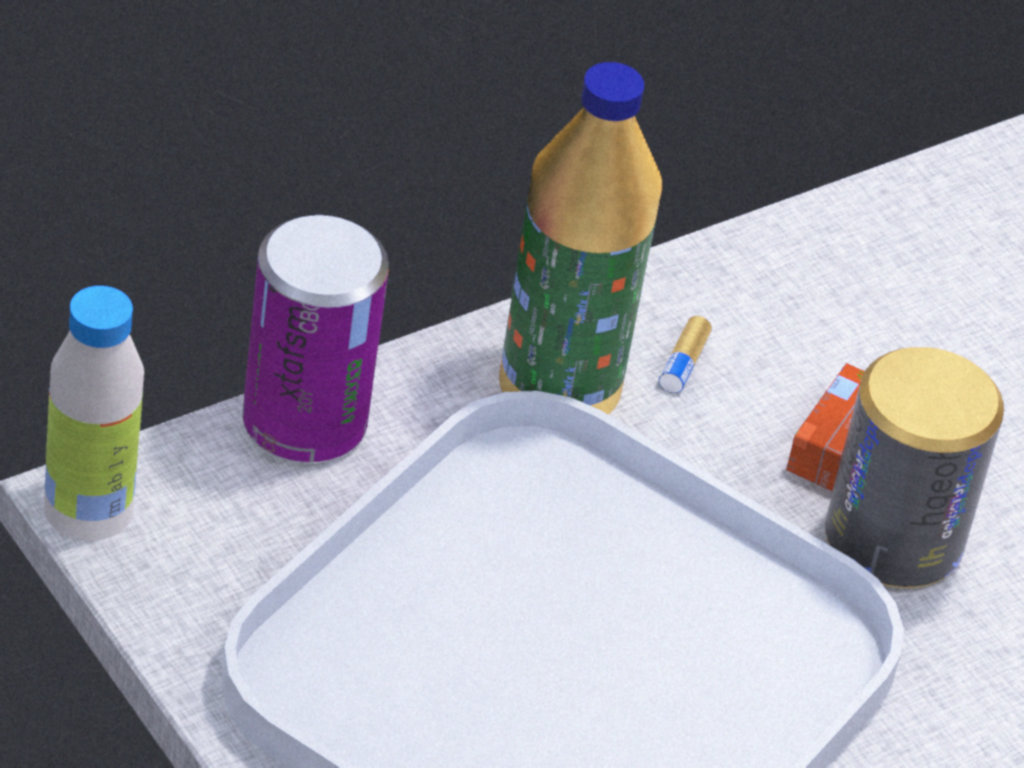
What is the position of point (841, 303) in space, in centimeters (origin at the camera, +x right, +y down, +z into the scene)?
(18.3, -4.5, 221.4)

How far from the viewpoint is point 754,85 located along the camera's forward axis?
3820mm

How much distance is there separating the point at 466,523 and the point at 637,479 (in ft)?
0.33

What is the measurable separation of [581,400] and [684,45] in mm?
1779

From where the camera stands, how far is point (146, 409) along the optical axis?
11.219 ft

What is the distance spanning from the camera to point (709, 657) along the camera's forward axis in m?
2.01

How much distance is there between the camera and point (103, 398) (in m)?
1.95

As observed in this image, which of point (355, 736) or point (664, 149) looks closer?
point (355, 736)

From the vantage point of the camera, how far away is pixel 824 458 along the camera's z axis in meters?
2.10

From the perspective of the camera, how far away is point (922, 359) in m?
2.03

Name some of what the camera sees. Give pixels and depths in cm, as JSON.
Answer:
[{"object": "battery", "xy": [685, 354], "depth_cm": 215.0}]

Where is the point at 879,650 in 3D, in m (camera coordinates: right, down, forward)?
(0.187, 0.135, 2.029)

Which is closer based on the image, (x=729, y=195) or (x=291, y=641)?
(x=291, y=641)

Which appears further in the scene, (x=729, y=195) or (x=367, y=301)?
(x=729, y=195)

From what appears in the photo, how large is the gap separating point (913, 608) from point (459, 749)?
0.864ft

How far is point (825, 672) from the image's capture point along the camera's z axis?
201.4 cm

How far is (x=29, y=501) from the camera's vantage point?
2.04m

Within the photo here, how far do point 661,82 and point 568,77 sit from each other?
0.294ft
